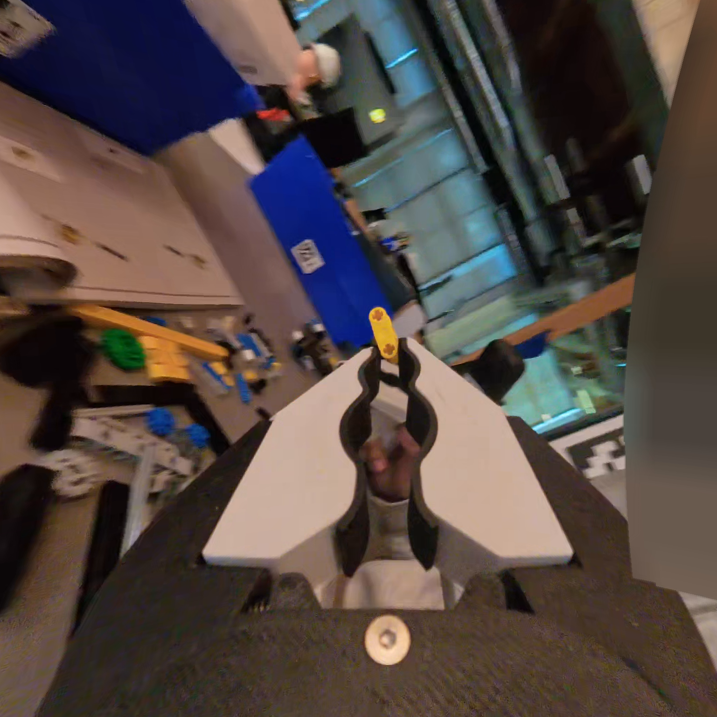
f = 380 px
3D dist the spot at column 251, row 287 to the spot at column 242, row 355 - 11.1 centimetres
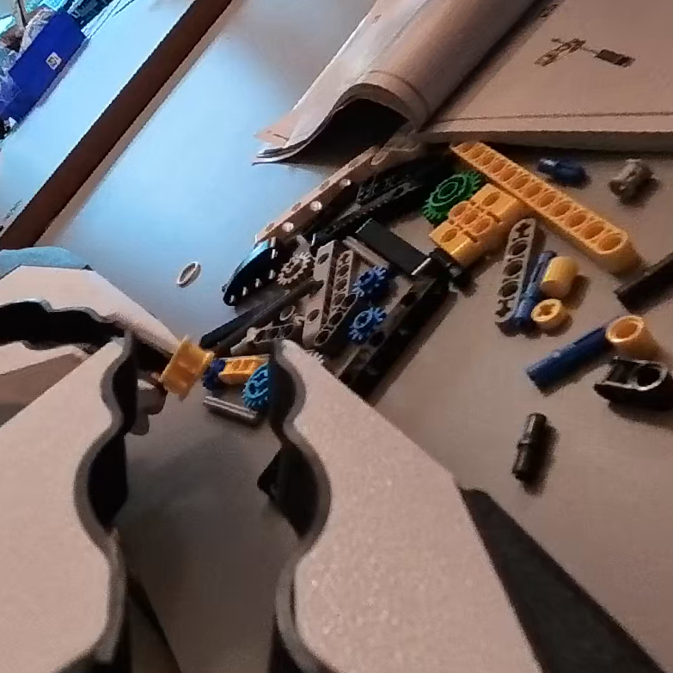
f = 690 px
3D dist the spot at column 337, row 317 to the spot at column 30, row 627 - 19.1 centimetres
